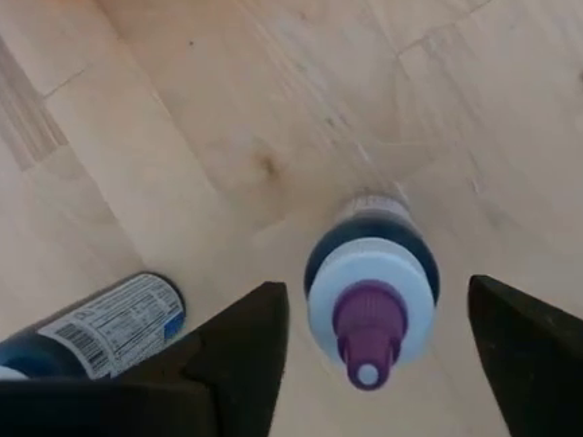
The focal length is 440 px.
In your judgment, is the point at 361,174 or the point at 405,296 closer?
the point at 405,296

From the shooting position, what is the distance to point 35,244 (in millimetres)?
210

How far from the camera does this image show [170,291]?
0.642 feet

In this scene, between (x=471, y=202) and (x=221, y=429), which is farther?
(x=471, y=202)

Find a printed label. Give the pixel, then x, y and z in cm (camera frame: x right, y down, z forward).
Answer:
(88, 330), at (-6.7, 3.7, 15.2)

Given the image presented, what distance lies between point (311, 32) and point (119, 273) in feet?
0.440

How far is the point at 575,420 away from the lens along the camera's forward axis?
62 millimetres

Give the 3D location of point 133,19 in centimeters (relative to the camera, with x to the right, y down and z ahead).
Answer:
(-6.5, -8.3, 18.6)

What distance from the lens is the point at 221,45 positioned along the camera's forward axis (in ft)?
0.591

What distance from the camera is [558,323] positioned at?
0.237 feet

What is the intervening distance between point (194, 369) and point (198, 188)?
13.5 centimetres

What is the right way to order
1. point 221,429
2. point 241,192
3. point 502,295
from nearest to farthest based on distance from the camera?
1. point 221,429
2. point 502,295
3. point 241,192

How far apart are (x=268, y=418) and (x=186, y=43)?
152 millimetres

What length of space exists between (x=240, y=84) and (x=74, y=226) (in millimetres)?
99

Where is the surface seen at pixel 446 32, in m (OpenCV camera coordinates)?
(0.060, -0.072, 0.162)

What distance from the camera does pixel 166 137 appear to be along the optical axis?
19.0 cm

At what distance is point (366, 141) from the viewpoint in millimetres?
173

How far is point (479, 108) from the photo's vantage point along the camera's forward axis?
0.533 feet
